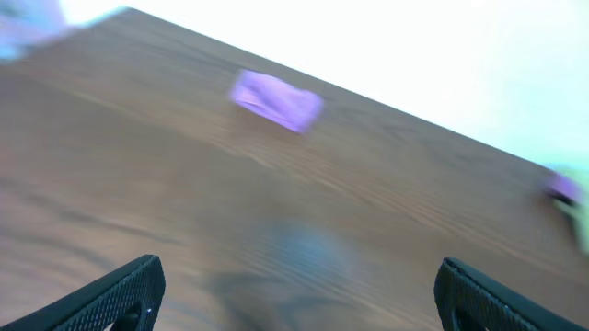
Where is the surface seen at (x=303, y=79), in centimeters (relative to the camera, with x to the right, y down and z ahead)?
(1.7, -21.5, 74.2)

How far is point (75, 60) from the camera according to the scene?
573 millimetres

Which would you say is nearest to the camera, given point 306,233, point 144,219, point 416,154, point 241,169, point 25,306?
point 25,306

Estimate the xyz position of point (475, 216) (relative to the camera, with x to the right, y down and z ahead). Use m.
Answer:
(0.348, 0.098, 0.577)

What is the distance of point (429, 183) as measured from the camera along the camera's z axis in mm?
605

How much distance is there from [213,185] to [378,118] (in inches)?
17.04

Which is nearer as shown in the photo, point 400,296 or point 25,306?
point 25,306

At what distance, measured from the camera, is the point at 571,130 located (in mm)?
734

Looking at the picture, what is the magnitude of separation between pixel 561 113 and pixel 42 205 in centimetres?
103.8

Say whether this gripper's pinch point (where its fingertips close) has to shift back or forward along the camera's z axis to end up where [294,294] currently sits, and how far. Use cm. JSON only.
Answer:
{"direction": "forward", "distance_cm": 29.3}

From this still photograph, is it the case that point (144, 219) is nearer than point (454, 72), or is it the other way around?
point (144, 219)

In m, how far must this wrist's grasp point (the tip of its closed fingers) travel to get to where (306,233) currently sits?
0.365

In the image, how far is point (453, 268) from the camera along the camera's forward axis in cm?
8.6

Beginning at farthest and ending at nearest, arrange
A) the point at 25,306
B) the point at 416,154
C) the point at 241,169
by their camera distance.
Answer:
the point at 416,154 → the point at 241,169 → the point at 25,306

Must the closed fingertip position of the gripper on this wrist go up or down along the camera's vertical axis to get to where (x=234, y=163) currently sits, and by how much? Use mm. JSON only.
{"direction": "up", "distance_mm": 38}

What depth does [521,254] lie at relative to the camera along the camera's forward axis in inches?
21.39

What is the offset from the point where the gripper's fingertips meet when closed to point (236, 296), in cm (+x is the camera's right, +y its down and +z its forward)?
(-7.4, 12.8, 27.3)

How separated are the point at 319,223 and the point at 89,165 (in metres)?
0.354

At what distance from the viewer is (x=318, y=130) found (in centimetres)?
62.4

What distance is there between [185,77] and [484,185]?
68.4cm

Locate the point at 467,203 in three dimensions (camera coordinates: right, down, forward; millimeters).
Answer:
(342, 76, 595)

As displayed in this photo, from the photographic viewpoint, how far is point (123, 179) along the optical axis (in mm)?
433

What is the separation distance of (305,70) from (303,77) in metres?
0.040

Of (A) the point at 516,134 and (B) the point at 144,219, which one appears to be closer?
(B) the point at 144,219

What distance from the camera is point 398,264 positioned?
1.509 feet

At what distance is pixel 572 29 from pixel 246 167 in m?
0.712

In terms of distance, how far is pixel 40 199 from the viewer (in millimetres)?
382
